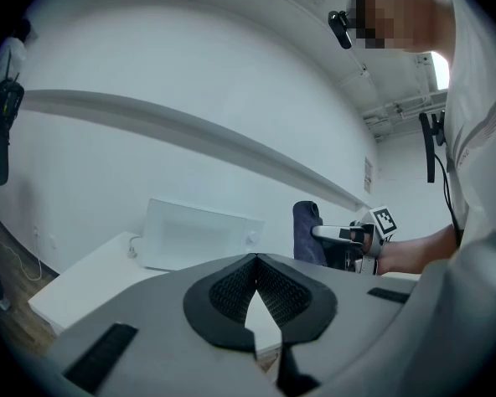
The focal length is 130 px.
depth gap the point at 277,195 vs the microwave @ 200,234	62.6 centimeters
sensor-to-cloth @ 305,229 distance	24.0 centimeters
distance camera to the point at 238,163	92.9 centimeters
sensor-to-point at 222,111 distance	69.5 centimeters
